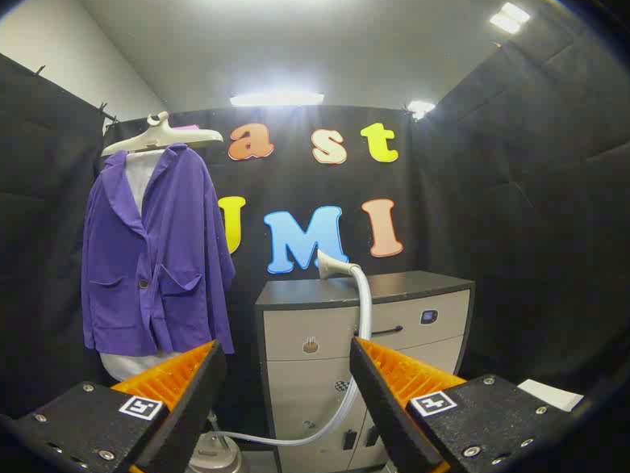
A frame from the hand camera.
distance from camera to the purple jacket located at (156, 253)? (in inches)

19.3 inches, roughly.

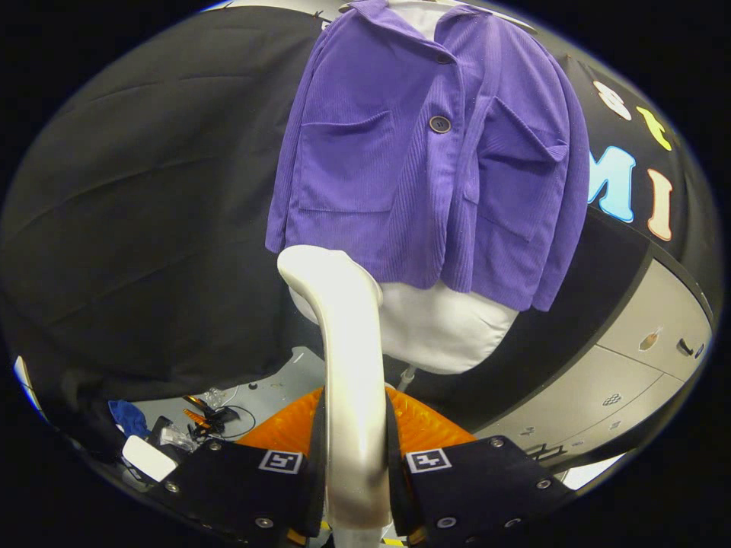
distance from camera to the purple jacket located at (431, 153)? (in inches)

7.5 inches, roughly.

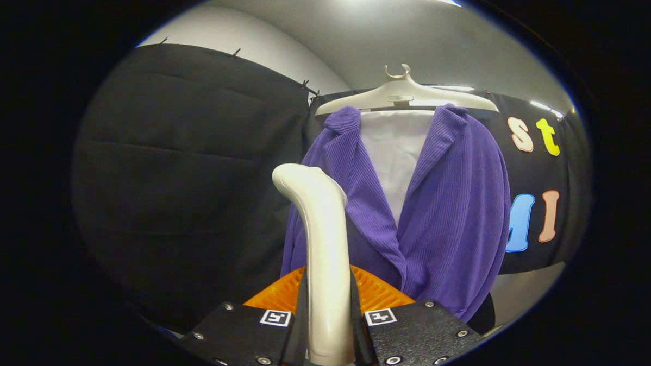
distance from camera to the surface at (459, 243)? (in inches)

5.9 inches, roughly.

